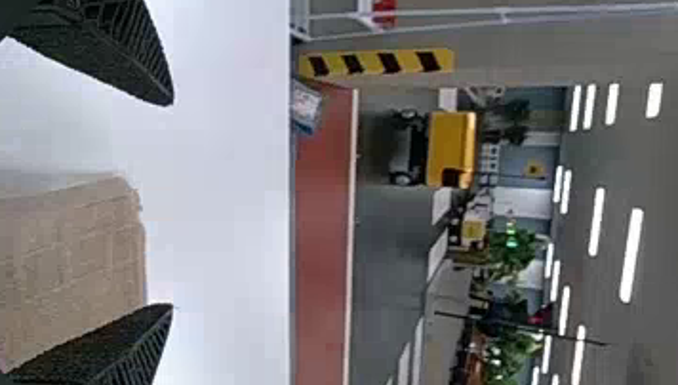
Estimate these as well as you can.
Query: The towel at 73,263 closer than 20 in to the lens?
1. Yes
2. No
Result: 1. Yes
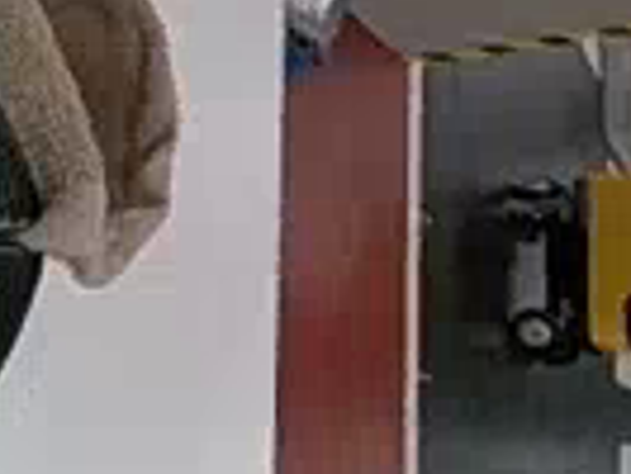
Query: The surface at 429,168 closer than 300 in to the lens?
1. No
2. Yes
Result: 2. Yes
